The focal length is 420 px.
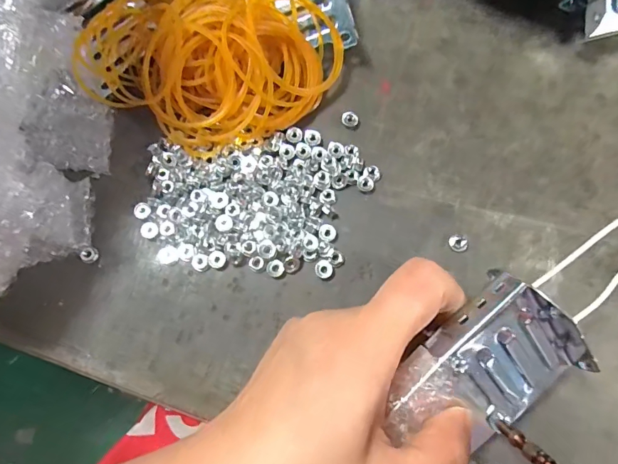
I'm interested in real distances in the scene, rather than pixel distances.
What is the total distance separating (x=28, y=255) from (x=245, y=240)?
106mm

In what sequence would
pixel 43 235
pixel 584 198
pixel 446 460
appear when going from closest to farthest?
pixel 446 460 < pixel 43 235 < pixel 584 198

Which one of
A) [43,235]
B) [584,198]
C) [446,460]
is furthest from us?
[584,198]

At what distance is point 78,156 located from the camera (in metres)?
0.226

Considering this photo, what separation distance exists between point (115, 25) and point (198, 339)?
0.179m

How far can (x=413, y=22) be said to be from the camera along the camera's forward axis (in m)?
0.253

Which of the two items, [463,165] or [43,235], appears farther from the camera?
[463,165]

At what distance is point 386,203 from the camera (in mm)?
225

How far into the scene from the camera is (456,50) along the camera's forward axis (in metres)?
0.247

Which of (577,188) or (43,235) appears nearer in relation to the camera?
(43,235)

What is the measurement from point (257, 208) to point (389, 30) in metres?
0.137

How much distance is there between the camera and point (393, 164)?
23.2 centimetres

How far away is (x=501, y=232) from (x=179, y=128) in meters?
0.182

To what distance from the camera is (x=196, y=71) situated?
22.0 cm

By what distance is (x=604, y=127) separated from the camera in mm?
235

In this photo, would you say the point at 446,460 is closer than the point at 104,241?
Yes

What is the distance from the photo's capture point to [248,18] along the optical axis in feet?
0.687

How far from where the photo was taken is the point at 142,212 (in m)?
0.222

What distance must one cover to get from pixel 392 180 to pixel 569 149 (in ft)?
0.330

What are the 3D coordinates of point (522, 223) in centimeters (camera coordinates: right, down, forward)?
(11.5, -0.5, 22.4)

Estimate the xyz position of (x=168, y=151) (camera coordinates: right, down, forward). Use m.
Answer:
(-0.076, -0.044, 0.226)

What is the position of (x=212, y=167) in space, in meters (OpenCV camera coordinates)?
(-0.052, -0.035, 0.225)

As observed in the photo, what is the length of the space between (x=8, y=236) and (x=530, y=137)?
265mm
